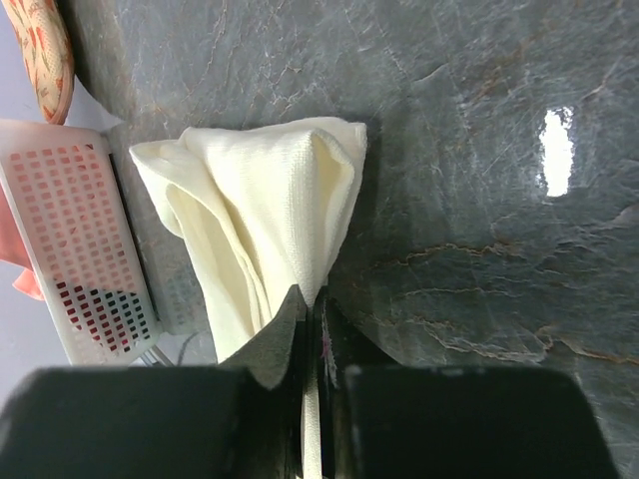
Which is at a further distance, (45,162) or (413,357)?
(45,162)

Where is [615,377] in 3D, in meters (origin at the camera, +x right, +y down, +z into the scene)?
(0.069, 0.032, 0.090)

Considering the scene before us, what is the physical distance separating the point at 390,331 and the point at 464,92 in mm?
88

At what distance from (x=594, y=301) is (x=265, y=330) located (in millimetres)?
78

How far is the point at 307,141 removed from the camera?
0.416 feet

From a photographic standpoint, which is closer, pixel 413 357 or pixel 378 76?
pixel 378 76

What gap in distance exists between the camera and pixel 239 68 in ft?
0.588

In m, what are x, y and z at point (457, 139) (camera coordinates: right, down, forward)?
(0.037, -0.027, 0.104)

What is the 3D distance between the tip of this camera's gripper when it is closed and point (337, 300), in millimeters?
25

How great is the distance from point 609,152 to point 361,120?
7.1 cm

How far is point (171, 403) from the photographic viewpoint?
0.032 m

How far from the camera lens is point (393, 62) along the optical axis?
0.112 meters

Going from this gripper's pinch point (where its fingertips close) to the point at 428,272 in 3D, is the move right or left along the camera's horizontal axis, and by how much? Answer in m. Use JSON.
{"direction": "right", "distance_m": 0.038}

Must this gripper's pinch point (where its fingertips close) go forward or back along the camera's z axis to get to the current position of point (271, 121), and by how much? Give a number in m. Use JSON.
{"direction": "forward", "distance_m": 0.022}

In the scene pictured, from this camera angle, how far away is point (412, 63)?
0.108 m

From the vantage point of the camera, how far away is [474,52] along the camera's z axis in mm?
93

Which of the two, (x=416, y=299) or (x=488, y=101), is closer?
(x=488, y=101)

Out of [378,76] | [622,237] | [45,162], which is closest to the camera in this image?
[622,237]

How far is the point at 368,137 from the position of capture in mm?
128

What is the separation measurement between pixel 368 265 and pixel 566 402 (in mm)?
115

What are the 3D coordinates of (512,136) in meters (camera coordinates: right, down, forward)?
(0.046, -0.025, 0.092)

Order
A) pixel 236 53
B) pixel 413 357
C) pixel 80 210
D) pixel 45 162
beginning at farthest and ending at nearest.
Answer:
pixel 80 210 → pixel 45 162 → pixel 236 53 → pixel 413 357

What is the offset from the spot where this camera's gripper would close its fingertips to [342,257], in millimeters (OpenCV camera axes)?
(12, -14, 10)

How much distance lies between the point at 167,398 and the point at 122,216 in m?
0.484

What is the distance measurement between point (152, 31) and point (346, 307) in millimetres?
218

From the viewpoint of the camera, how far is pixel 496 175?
0.322 feet

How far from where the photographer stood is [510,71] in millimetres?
88
